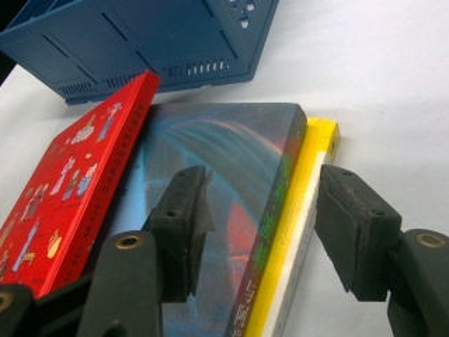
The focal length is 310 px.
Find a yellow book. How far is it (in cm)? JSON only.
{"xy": [322, 138], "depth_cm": 16.4}
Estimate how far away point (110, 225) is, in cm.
17.5
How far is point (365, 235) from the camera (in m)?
0.07
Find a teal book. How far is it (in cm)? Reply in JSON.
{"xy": [240, 138], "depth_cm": 16.3}
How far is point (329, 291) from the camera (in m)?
0.14
